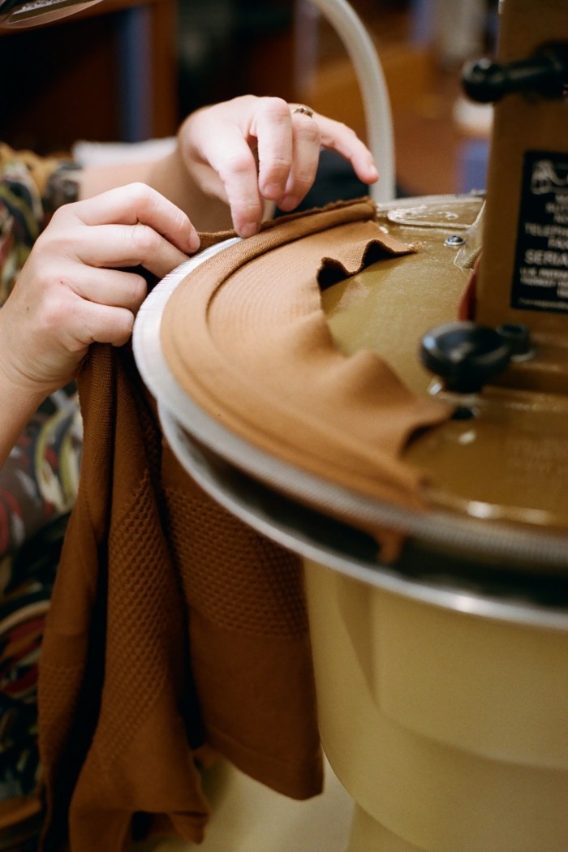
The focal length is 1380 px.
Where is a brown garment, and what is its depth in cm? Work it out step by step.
Position in the image: (177, 615)
Edge pixels: (126, 845), (269, 226)
Apparent size = sqrt((269 - 126)^2 + (845 - 226)^2) = 635 px
Actual size: about 49.9 cm
Depth = focal length * actual size / apparent size = 1380 * 49.9 / 635 = 108.4 cm
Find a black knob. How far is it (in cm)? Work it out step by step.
Position in the image: (464, 355)
Edge pixels: (419, 352), (510, 358)
Apparent size = sqrt((510 - 419)^2 + (358 - 352)^2) = 91 px
Actual size: about 5.3 cm
Depth = focal length * actual size / apparent size = 1380 * 5.3 / 91 = 80.4 cm
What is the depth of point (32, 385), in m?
1.044
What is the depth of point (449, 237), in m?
1.058
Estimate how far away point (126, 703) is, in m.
1.096
